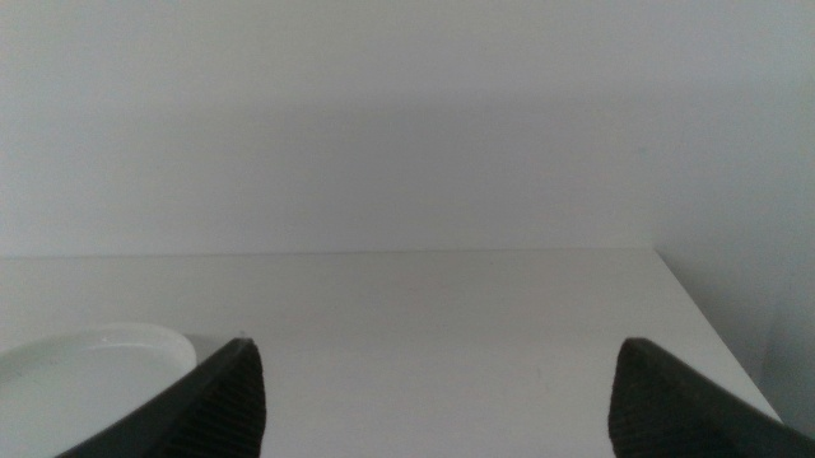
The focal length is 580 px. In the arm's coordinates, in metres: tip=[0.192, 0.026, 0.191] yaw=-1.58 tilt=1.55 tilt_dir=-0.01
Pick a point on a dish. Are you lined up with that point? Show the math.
Dish: pixel (89, 373)
Spot straight below the gripper: below the image
Gap right in the image ≈ -0.258 m
Gap up in the image ≈ 0.276 m
Image right, in the arm's axes = (cos(yaw), sin(yaw)) = (cos(-1.58), sin(-1.58)) = (-0.009, -1.000)
Image up, in the arm's axes = (-sin(yaw), cos(yaw)) = (1.000, -0.009)
Move = gap right × image right + gap up × image up = -0.258 × (-0.009, -1.000) + 0.276 × (1.000, -0.009) = (0.278, 0.256) m
New position = tip + move = (0.192, 0.026) + (0.278, 0.256) = (0.470, 0.282) m
Length of the move = √(0.278² + 0.256²) = 0.378 m
Lined up (within 0.02 m)? 0.378 ≥ 0.02, so no
